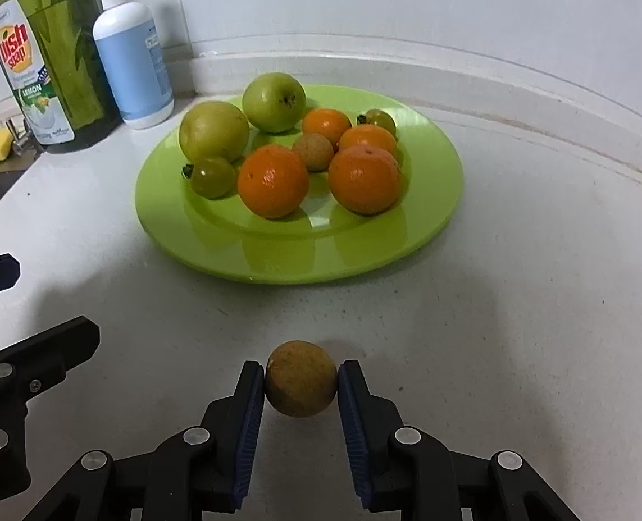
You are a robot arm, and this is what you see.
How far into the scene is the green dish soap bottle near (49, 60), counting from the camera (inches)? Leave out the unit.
8.2
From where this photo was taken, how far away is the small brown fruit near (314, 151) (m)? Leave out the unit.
0.218
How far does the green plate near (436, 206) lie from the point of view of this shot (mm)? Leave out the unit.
188
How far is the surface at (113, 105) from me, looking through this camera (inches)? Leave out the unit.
11.8
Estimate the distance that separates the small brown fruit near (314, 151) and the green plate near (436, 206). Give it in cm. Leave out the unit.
8.6
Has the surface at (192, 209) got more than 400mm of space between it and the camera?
Nope
